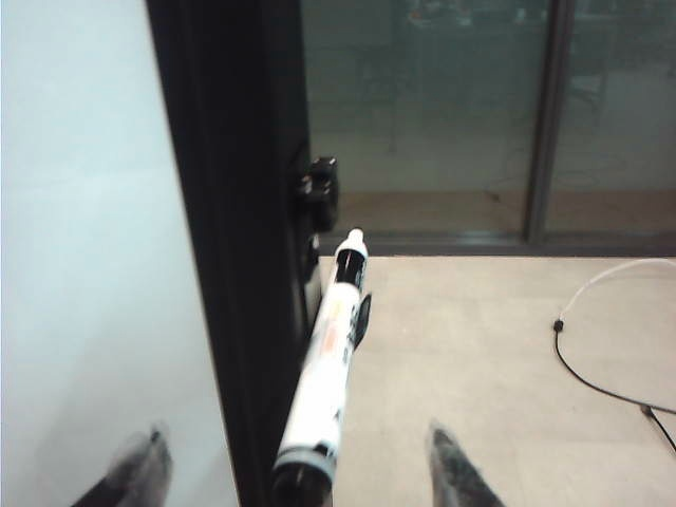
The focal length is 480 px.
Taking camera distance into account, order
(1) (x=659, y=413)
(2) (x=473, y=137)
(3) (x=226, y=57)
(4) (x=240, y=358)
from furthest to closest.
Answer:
1. (2) (x=473, y=137)
2. (1) (x=659, y=413)
3. (4) (x=240, y=358)
4. (3) (x=226, y=57)

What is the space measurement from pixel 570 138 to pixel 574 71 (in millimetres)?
218

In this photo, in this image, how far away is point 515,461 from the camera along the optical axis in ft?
3.510

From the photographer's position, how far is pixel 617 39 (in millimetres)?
1465

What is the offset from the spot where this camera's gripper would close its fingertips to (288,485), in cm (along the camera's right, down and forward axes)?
(-0.5, 2.0, 2.2)

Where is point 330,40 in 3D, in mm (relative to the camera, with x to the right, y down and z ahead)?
(-43, -649, 1481)

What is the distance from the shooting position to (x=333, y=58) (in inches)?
59.31

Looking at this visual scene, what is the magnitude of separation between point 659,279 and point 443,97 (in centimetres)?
100.8

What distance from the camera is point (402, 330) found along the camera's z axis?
1.468 metres

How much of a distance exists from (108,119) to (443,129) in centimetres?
156.1

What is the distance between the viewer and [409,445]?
109.5 cm

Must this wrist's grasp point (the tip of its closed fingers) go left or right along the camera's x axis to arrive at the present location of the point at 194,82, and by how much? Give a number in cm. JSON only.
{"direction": "left", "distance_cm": 2.9}

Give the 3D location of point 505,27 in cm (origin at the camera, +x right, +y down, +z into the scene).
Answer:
(48.7, -67.6, 145.8)

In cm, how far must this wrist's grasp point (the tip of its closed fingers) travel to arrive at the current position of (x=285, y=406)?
7.5

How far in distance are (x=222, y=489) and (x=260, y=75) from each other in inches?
7.05

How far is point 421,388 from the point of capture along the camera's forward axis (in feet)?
4.100

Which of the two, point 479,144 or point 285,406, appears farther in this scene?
point 479,144

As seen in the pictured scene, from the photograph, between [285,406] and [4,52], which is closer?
[4,52]

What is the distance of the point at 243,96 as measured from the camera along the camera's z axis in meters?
0.122

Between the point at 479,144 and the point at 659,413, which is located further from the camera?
the point at 479,144

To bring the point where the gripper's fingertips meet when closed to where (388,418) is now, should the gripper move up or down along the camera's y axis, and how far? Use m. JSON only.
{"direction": "down", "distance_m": 0.366}

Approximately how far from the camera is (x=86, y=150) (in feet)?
0.473

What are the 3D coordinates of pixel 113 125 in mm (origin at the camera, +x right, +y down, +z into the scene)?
(-68, -37, 142)

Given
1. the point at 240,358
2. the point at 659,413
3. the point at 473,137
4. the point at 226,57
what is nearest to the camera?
the point at 226,57

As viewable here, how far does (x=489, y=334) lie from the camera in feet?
4.735

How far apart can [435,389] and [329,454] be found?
3.906 feet

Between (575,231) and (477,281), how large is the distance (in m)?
0.425
